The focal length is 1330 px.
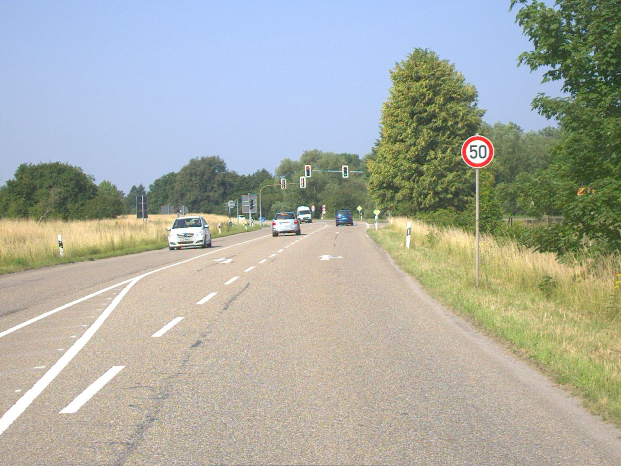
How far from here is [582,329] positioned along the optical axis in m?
17.4

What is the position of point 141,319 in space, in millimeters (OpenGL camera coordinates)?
(-2433, -1228, -19083)

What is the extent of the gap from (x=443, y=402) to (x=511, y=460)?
255 centimetres

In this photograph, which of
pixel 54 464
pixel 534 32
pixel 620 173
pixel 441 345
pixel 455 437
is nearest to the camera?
pixel 54 464

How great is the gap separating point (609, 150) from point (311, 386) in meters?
12.4

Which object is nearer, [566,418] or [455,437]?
[455,437]

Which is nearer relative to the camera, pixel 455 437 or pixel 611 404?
pixel 455 437

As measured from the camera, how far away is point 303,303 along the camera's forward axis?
22.1 meters

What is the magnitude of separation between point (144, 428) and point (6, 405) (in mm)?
1641

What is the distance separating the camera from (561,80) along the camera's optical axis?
24906 mm

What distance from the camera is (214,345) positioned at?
49.7 feet

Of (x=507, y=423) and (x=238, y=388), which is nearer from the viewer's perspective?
(x=507, y=423)

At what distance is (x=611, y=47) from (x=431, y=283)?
22.8 ft

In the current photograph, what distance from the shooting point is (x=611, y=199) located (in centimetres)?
2154

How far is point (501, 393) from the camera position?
11.3 m

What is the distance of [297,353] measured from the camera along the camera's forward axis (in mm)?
14231

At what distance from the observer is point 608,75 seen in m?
23.9

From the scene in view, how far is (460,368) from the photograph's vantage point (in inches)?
515

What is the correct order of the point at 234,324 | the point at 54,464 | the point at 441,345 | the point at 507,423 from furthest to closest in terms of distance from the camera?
1. the point at 234,324
2. the point at 441,345
3. the point at 507,423
4. the point at 54,464

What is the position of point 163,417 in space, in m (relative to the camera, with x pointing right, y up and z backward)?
(-1.12, -1.38, -10.05)

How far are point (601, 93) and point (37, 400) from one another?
52.4 ft

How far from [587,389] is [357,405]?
1.97 m

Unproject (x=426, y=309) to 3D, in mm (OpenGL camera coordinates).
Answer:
(1820, -1187, -20918)
